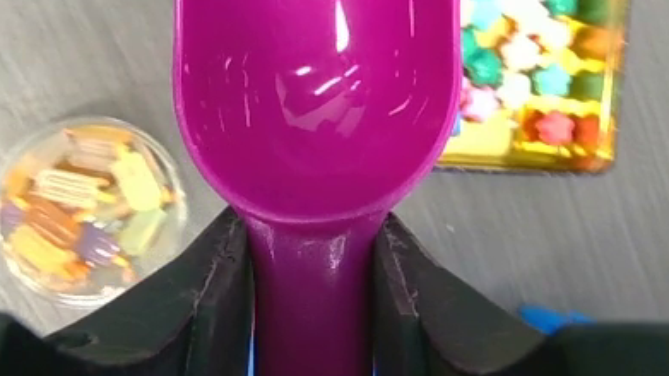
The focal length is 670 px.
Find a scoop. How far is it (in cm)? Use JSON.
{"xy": [317, 29], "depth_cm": 14.2}
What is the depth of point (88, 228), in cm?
32.4
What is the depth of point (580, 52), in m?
0.429
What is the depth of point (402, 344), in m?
0.076
